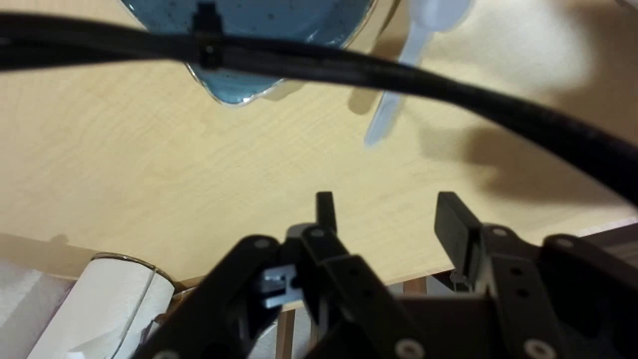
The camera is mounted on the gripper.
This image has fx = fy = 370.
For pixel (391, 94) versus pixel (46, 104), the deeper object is pixel (46, 104).
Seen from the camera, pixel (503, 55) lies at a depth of 269 mm.
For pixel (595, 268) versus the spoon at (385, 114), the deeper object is the spoon at (385, 114).
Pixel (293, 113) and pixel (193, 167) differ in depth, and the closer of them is pixel (293, 113).
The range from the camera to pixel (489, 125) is 319 mm.
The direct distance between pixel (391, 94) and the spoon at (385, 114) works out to 23 mm.
